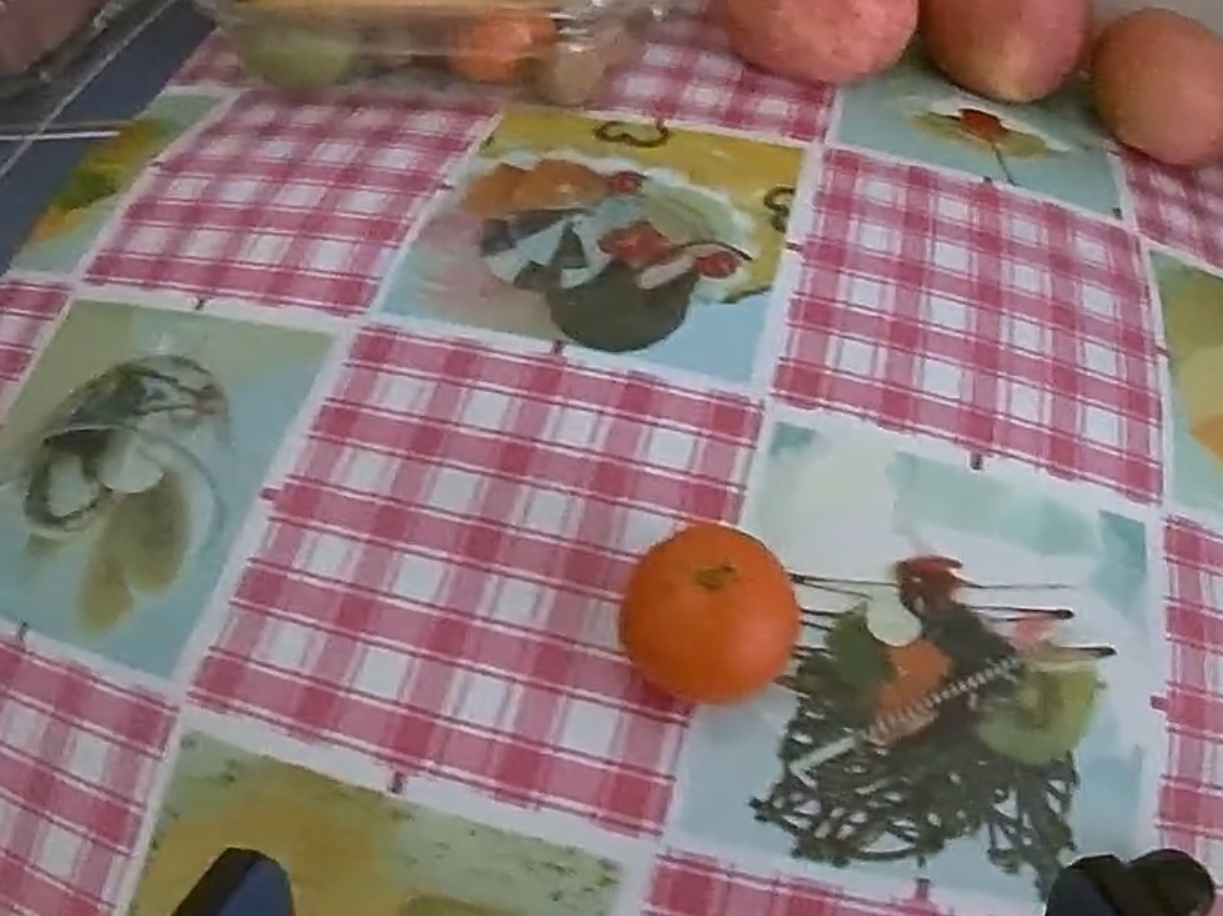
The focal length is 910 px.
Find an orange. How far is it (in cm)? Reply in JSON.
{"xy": [707, 607], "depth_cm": 18.7}
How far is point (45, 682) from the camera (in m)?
0.20
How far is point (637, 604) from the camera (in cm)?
19.2
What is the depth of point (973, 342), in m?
0.26
